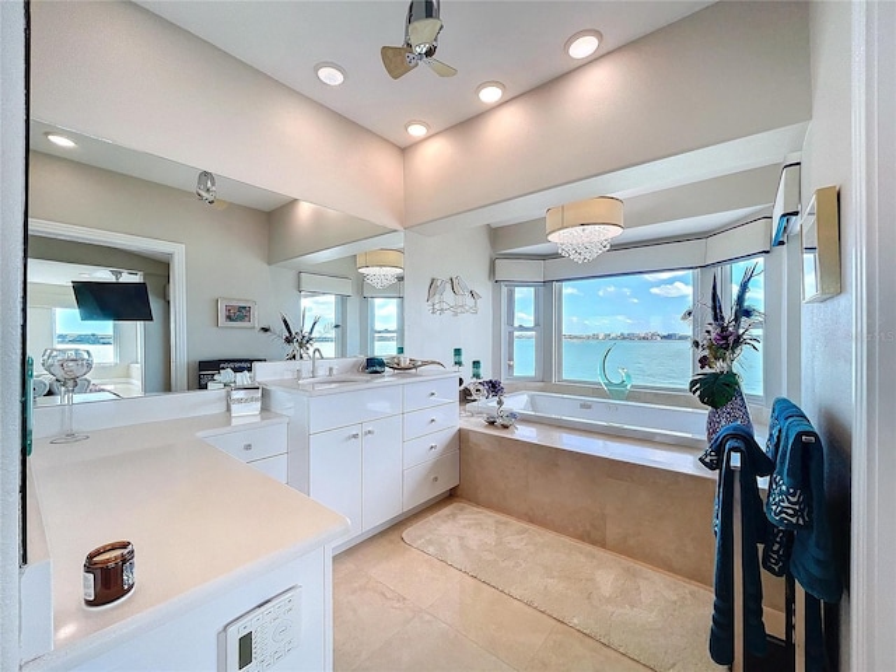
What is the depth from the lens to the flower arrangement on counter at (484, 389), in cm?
336.9
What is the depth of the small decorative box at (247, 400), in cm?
206.4
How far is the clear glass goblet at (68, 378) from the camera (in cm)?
150.8
